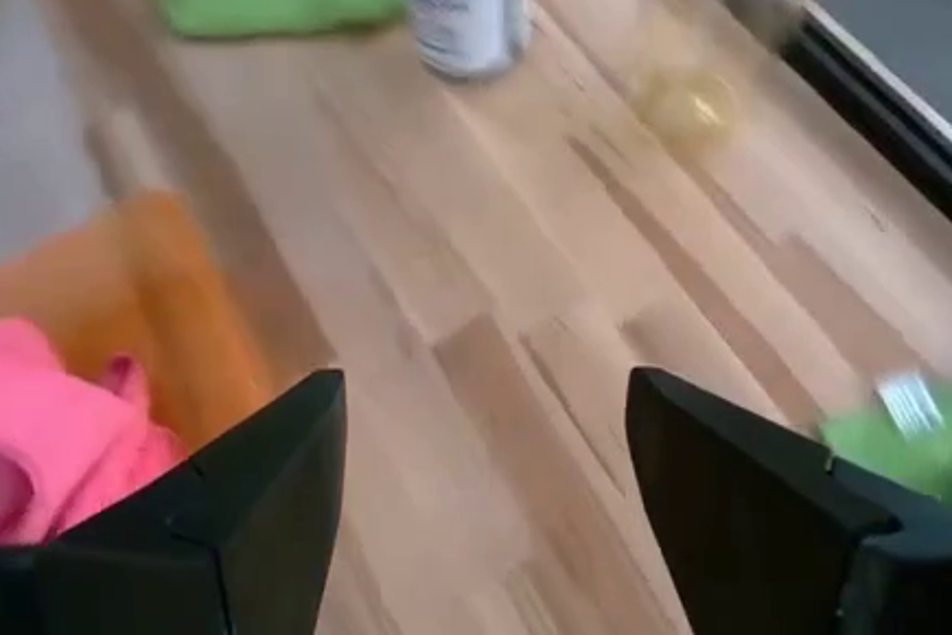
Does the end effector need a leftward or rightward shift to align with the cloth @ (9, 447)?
Left.

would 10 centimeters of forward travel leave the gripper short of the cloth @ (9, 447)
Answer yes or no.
Yes.

